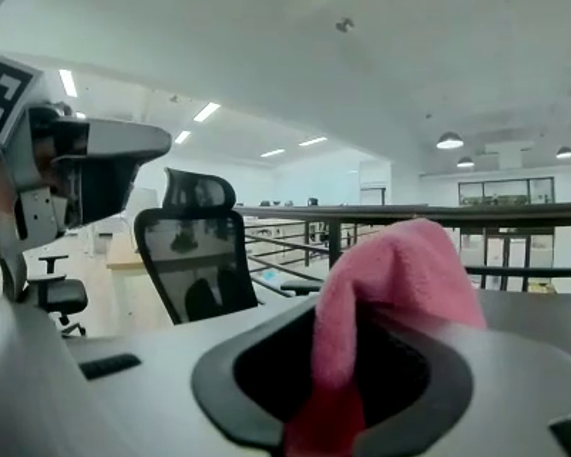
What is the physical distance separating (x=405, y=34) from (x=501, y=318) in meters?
3.445

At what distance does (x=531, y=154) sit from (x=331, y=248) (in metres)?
6.401

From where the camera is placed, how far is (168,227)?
2.342 ft

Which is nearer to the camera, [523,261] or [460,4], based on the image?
[460,4]

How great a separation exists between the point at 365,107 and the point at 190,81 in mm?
2987

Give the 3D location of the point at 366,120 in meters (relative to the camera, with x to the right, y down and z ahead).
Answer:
(1.470, -2.023, 3.464)

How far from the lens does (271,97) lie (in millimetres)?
2391

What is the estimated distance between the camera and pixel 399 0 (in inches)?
54.90

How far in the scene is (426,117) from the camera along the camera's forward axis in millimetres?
3705

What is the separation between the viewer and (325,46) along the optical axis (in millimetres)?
2460

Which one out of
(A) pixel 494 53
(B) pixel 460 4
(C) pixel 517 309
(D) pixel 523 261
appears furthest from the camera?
(D) pixel 523 261

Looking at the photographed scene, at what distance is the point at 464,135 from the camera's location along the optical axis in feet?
13.445

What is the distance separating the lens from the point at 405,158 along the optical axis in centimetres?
464.0

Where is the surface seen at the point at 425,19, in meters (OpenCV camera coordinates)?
(1.639, -2.639, 1.522)

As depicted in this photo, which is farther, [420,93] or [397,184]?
[397,184]

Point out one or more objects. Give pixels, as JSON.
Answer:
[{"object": "cloth", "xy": [380, 292]}]

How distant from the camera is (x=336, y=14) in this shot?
6.059 feet

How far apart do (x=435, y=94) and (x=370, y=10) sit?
2344mm
